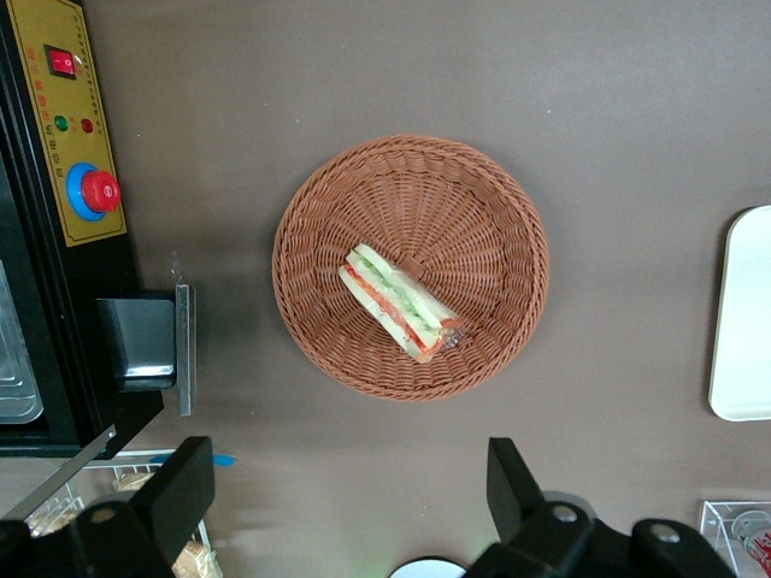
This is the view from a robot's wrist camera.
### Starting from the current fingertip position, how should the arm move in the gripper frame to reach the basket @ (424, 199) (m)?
Should be 0.05 metres to the right, 0.10 metres up and 0.37 metres forward.

